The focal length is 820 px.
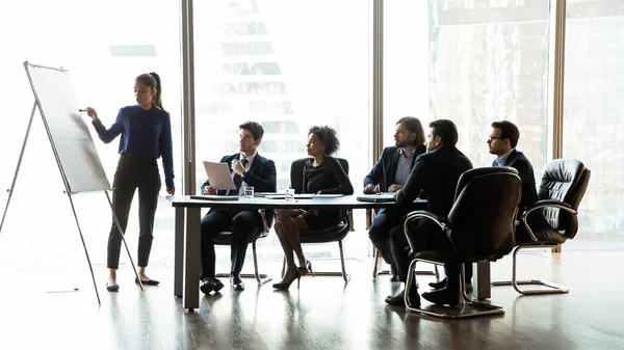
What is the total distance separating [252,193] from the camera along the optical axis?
5.67m

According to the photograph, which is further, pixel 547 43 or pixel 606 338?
pixel 547 43

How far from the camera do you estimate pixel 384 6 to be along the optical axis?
25.4ft

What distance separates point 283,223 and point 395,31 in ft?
8.71

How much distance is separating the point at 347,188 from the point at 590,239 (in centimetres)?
339

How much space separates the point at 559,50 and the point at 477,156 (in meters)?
1.32

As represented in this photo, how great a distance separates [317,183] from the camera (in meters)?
6.35

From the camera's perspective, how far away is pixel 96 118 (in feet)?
20.5

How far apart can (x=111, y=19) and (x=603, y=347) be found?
4.98m

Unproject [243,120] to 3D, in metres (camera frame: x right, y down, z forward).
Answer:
(-0.63, -0.50, 7.60)

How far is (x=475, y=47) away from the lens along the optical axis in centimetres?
806

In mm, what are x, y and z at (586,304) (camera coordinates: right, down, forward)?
(1852, 879, 5543)

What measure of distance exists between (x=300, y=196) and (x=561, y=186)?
195cm

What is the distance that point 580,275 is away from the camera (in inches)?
270

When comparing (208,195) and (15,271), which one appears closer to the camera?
(208,195)

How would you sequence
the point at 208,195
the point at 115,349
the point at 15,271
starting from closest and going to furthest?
1. the point at 115,349
2. the point at 208,195
3. the point at 15,271

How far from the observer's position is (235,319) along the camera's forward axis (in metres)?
4.96

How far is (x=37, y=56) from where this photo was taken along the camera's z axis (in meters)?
7.09

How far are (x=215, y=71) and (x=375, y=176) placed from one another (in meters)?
1.89

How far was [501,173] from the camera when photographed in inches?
189

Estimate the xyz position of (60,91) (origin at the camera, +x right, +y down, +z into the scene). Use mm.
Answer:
(-1805, -598, 5895)

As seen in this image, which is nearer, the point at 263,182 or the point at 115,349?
the point at 115,349

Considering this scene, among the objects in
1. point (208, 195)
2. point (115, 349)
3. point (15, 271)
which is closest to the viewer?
point (115, 349)
